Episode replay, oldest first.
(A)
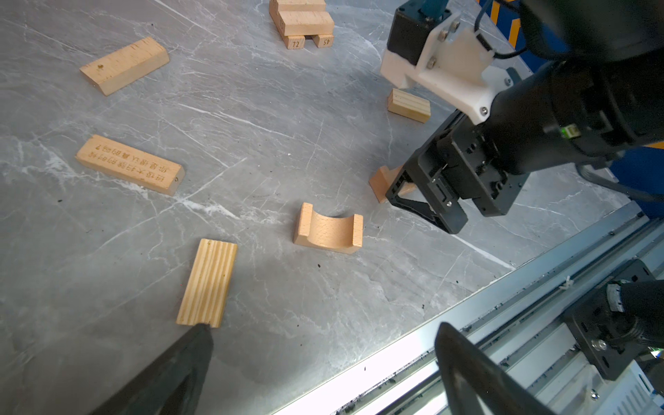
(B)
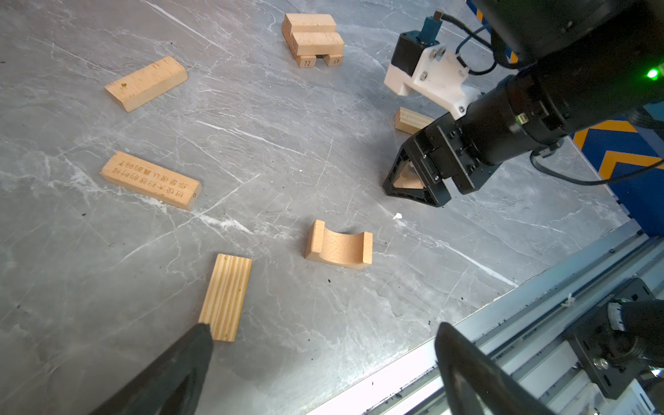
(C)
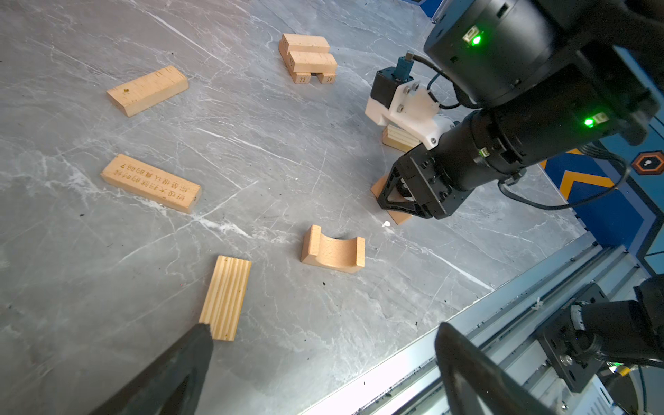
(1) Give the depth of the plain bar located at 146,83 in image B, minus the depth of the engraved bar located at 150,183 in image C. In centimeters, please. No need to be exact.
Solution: 3
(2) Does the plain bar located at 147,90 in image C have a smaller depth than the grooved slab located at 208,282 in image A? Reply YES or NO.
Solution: NO.
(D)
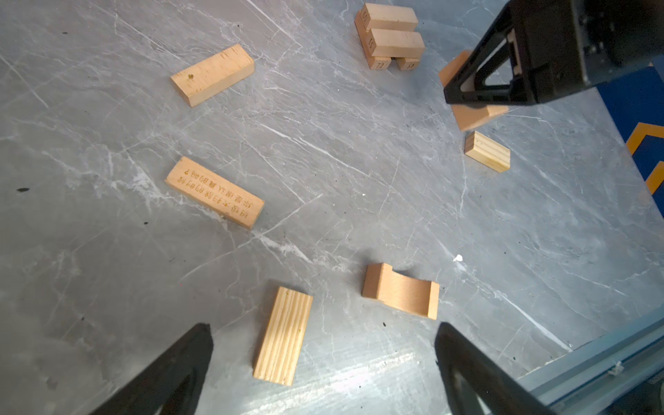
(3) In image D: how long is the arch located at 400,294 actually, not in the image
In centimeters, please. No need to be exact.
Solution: 7
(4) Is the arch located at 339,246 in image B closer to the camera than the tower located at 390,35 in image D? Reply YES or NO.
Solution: YES.
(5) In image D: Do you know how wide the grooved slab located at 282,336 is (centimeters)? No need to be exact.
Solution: 3
